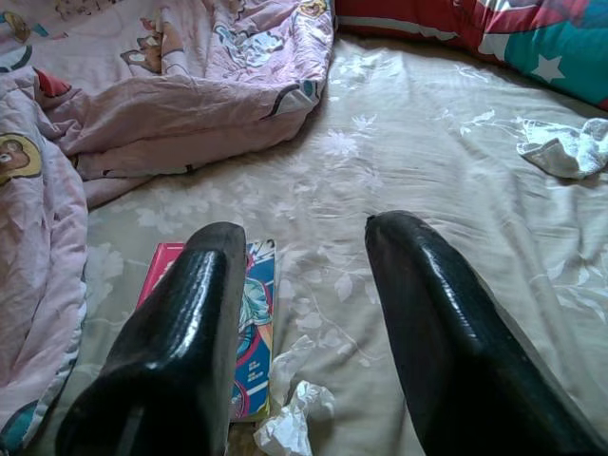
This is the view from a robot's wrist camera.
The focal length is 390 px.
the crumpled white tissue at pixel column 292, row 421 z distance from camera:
275 mm
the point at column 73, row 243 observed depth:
362 mm
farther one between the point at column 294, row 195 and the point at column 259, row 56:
the point at column 259, row 56
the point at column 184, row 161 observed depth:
479 mm
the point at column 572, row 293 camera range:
384 mm
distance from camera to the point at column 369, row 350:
330 mm
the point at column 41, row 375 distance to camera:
284 mm
